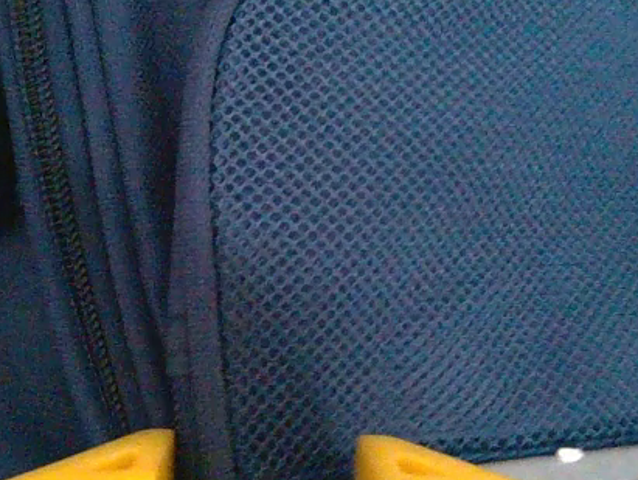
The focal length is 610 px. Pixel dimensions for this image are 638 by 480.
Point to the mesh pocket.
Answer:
(475,205)

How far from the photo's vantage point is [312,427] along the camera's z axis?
0.09 meters

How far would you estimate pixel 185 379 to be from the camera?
3.64 inches

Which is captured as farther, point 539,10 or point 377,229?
point 539,10

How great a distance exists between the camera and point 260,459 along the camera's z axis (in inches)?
3.59

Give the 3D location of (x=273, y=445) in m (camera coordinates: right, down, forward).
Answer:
(-0.007, 0.031, 0.092)

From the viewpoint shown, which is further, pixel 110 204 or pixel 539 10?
pixel 539 10

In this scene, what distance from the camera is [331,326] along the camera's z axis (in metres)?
0.10

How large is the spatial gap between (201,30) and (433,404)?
7.2 centimetres

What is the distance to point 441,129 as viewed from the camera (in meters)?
0.11

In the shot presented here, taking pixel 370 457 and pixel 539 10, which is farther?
pixel 539 10

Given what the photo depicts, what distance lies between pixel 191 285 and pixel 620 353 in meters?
0.08

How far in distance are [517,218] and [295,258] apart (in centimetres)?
4.5

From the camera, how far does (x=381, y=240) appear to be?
0.10m

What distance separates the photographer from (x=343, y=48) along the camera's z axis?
4.20 inches

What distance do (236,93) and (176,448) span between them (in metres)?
0.06

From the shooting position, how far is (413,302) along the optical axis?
0.10 metres

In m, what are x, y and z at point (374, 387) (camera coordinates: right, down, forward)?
(0.009, 0.024, 0.099)
